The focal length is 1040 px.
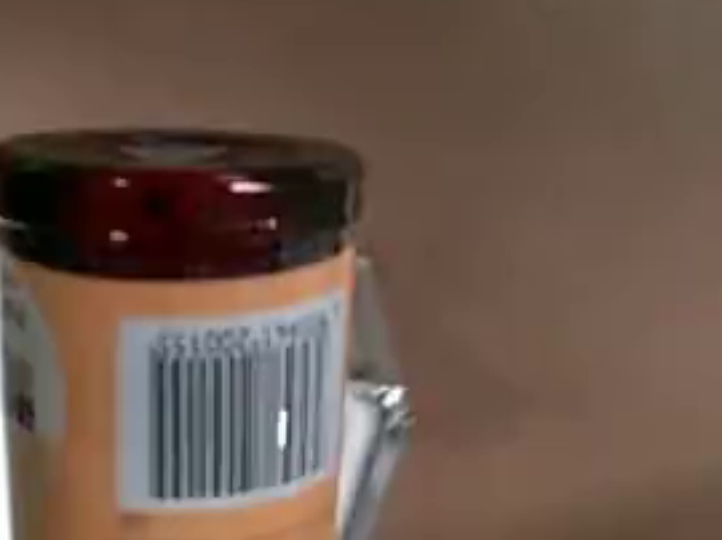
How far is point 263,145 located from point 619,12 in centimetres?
30.1

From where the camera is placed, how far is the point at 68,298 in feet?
0.345

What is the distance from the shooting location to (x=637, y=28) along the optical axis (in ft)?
1.306

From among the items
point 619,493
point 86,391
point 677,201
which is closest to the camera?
point 86,391

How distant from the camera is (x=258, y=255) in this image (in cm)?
10.6

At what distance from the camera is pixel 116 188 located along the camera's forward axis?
10.1 centimetres

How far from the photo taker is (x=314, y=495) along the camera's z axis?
0.395 ft

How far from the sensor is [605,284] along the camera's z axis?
17.33 inches

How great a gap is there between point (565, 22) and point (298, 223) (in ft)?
1.010

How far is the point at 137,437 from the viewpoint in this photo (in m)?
0.108

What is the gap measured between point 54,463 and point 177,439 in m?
0.015

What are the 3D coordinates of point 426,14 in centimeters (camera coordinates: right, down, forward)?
(2.2, -9.0, 38.7)

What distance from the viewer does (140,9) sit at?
14.68 inches

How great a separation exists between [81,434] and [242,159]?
3.4 cm

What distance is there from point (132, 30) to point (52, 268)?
11.34 inches

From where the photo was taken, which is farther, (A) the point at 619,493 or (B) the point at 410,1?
(A) the point at 619,493

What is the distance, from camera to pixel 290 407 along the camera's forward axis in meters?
0.114

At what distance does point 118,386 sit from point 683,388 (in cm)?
39.7

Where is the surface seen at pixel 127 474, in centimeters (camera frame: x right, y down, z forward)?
(-2.5, 2.2, 10.9)

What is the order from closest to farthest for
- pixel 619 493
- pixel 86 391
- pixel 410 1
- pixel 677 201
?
pixel 86 391, pixel 410 1, pixel 677 201, pixel 619 493

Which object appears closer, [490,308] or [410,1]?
[410,1]

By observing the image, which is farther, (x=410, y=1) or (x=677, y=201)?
(x=677, y=201)

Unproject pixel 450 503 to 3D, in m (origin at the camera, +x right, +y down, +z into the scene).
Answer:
(0.041, 0.109, 0.480)
